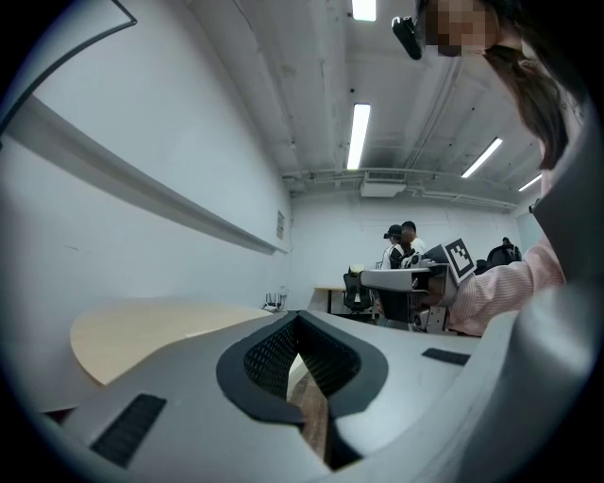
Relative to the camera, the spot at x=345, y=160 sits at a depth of 100in.
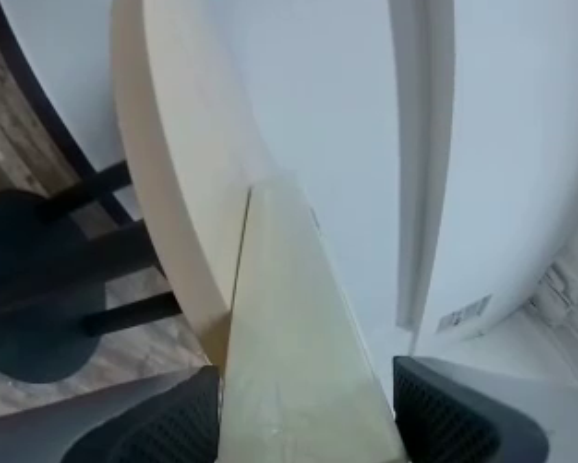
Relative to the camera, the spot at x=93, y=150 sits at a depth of 37in.
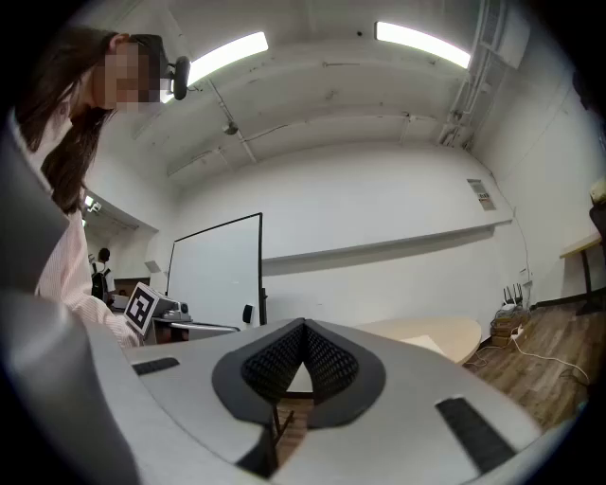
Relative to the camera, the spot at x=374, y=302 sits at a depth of 48in.
